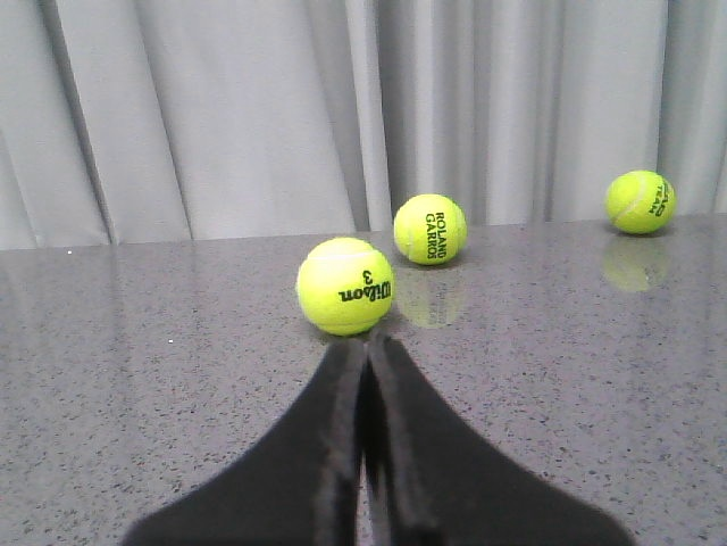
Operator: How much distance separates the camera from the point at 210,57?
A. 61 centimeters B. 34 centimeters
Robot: A
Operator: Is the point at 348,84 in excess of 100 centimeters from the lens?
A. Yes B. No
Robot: B
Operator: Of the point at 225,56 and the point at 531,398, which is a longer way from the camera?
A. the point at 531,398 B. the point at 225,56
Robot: B
